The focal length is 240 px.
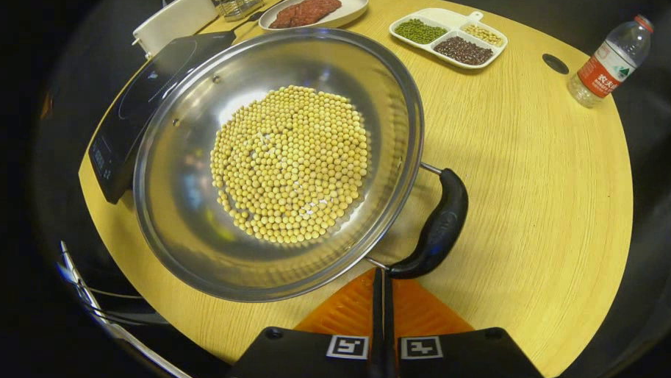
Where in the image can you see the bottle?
(608, 61)

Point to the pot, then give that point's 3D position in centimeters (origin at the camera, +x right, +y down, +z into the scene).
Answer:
[207, 212], at (-13.3, 2.8, 21.6)

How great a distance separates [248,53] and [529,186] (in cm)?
35.0

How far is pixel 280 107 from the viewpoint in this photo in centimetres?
23.8

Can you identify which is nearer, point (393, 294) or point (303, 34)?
point (393, 294)

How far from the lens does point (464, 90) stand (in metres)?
0.225

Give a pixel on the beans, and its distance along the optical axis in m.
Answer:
(289, 165), 0.216 m

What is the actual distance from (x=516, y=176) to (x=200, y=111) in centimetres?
36.0

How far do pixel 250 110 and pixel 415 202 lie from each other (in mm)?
210

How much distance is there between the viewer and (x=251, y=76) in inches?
9.36

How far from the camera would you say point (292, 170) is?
0.213 metres

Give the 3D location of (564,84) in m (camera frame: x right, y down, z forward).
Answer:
(0.340, -0.181, 0.194)

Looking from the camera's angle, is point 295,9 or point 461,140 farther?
point 295,9

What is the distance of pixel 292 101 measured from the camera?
0.777 feet

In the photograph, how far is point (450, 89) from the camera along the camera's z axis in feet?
0.753

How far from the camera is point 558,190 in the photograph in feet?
0.536

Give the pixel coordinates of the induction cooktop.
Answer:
[140, 101]

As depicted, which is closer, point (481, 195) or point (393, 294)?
point (393, 294)

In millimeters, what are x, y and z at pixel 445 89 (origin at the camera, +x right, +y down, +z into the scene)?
(124, -133, 231)

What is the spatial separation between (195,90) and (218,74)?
35mm

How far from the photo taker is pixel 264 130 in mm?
232
